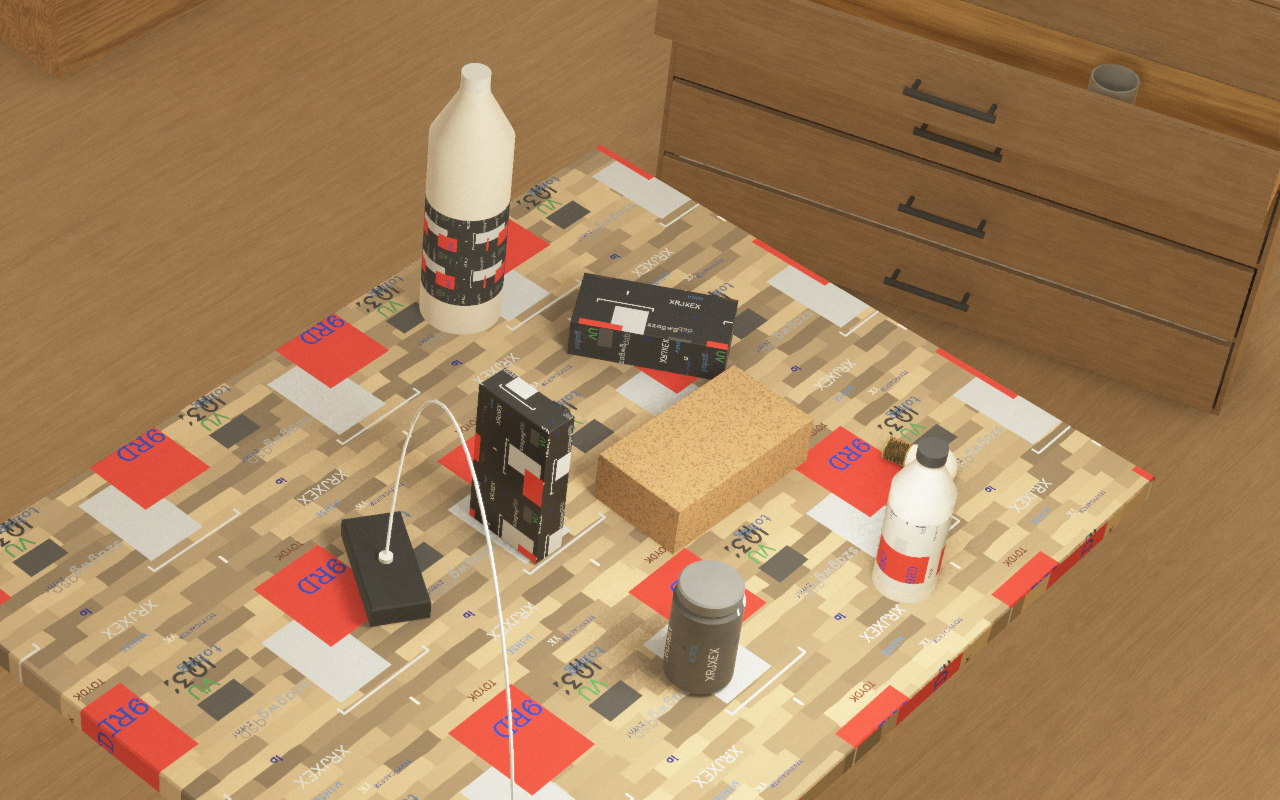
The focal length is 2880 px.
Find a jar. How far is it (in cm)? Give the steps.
Pixel: (704, 627)
Opposite edges: (693, 692), (715, 561)
Size in the image = √((715 - 693)² + (692 - 561)²) = 133 px
Physical size ≈ 13.0 cm
Depth = focal length · physical size / size in the image = 2880 · 13.0 / 133 = 281.5 cm
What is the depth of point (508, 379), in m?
2.745
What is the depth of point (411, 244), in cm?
426.6
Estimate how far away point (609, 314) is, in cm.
302.9
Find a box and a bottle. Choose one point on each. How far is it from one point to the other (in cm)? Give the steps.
Box: pixel (652, 326), depth ≈ 302.1 cm
Bottle: pixel (467, 208), depth ≈ 293.9 cm
Gap across the image ≈ 22.3 cm
Depth gap = 302.1 - 293.9 = 8.2 cm
Distance = √(gap across the image² + depth gap²) = √(22.3² + 8.2²) = 23.8 cm
